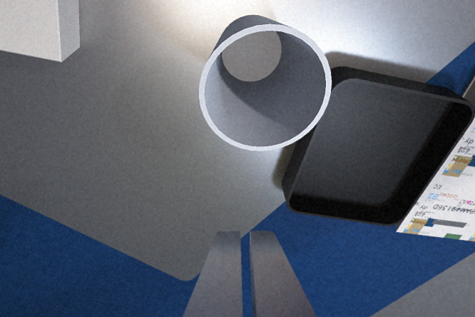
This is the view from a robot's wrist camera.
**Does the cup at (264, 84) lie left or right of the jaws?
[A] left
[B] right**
B

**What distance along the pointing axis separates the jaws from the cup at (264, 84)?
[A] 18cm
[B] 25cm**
A

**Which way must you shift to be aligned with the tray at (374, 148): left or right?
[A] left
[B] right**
B

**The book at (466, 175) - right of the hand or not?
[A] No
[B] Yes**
B

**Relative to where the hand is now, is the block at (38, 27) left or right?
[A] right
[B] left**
B

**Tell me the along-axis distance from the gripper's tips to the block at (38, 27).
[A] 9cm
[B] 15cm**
B

